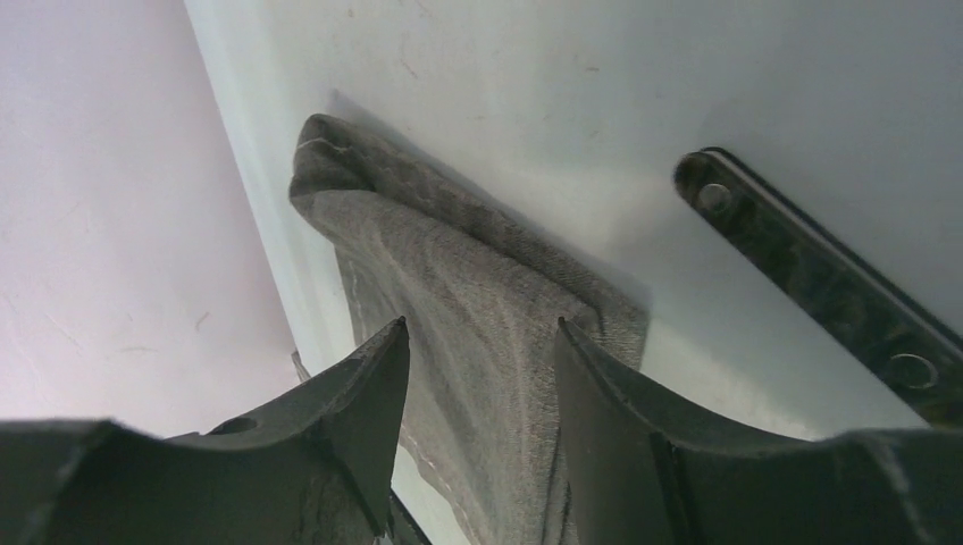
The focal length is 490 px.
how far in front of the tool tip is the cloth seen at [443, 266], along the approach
Approx. 41 millimeters.
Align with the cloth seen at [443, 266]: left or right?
Left.
